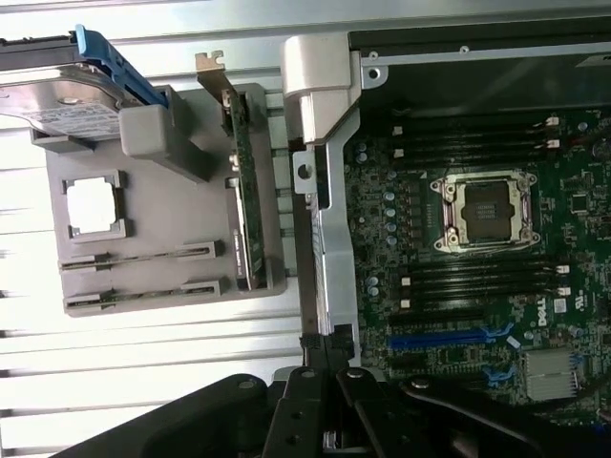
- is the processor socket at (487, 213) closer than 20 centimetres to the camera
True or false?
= False
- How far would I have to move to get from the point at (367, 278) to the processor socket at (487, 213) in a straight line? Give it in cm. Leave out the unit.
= 12.9
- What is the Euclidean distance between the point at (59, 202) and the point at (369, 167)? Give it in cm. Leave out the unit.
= 30.1
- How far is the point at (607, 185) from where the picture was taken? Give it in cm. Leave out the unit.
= 35.7
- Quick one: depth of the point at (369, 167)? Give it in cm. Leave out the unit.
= 35.3
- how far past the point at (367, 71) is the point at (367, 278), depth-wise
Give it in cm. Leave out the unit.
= 15.0
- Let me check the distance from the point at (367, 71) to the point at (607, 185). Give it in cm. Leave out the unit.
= 30.2
